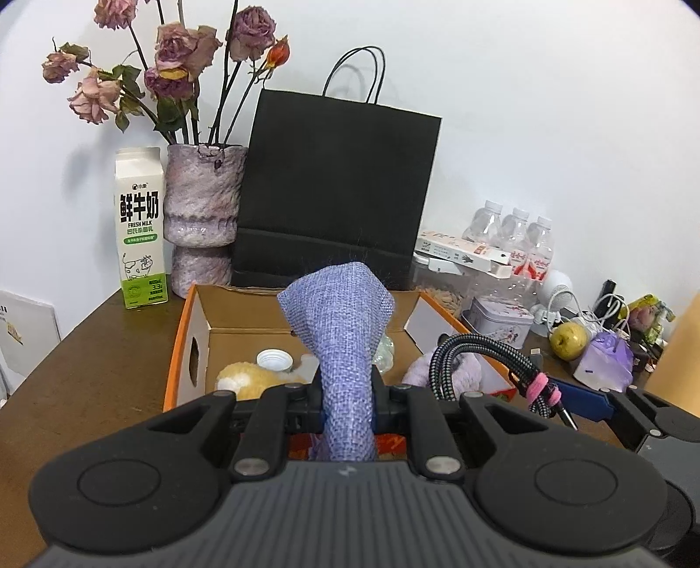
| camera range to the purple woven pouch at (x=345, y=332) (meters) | 0.131 |
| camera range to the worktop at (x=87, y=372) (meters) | 0.280 |
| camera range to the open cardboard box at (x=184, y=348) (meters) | 0.273 |
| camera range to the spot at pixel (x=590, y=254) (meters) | 0.593 |
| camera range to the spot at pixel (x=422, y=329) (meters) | 0.469 |
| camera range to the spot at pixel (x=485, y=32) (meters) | 0.410 |
